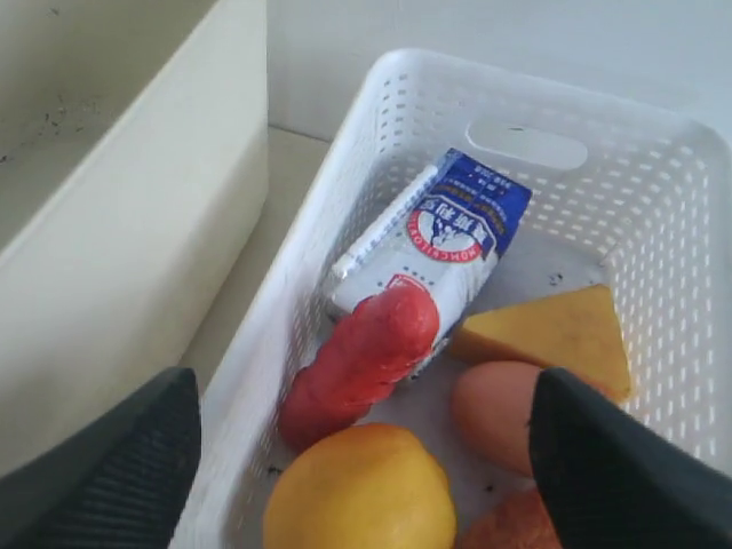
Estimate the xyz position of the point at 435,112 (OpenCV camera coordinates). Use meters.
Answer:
(0.032, -0.063, 0.255)

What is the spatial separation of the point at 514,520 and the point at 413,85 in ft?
0.577

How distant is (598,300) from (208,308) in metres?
0.170

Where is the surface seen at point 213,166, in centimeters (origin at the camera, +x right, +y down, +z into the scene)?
(-5.3, -3.0, 20.1)

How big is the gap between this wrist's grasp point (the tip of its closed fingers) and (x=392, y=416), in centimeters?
12.1

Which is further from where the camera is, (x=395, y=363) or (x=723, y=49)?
(x=723, y=49)

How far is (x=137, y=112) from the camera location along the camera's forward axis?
0.136 m

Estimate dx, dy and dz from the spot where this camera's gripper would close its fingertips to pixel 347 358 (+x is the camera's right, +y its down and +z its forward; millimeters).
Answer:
(-7, 2, 71)

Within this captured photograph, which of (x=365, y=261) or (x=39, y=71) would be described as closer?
(x=365, y=261)

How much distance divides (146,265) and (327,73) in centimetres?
15.9

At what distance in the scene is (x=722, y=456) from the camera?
160 mm

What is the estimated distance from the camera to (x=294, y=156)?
32.1cm

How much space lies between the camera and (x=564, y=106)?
0.234 meters

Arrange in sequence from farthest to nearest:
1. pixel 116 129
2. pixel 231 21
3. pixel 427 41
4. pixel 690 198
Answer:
pixel 427 41 > pixel 690 198 > pixel 231 21 > pixel 116 129

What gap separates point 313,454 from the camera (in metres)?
0.186

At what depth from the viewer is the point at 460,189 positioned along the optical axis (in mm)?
244

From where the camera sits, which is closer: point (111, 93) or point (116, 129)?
point (116, 129)

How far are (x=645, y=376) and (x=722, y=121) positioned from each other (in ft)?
0.386

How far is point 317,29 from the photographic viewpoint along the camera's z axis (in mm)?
273

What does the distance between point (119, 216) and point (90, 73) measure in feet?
0.676

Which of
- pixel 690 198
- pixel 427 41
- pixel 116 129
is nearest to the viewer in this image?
pixel 116 129

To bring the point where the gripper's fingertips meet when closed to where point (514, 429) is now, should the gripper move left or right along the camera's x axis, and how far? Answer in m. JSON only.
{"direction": "right", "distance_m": 0.053}

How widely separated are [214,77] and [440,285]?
0.110m

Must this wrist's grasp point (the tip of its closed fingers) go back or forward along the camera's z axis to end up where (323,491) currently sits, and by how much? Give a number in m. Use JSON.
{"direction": "forward", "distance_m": 0.053}

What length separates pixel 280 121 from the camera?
0.332 m

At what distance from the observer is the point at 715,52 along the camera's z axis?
0.222 meters

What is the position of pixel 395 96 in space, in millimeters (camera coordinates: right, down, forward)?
(14, -68, 248)
